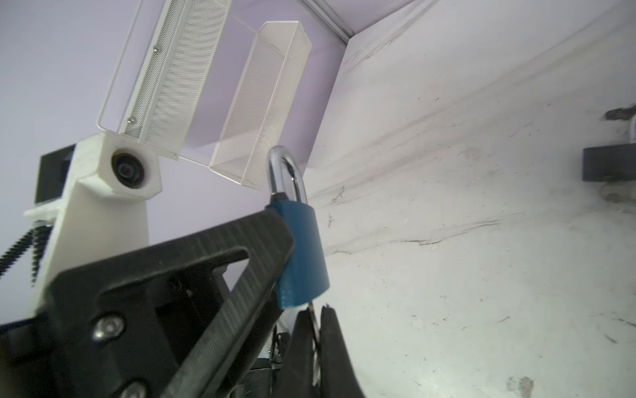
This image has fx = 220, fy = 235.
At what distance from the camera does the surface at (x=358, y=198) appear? Around 43.5 cm
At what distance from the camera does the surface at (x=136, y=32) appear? Around 42.5 cm
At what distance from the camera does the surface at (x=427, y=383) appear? Around 26.2 cm
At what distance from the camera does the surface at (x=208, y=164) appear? Around 53.4 cm
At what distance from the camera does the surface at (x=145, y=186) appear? Around 13.0 cm
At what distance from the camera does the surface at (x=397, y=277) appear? Around 32.8 cm
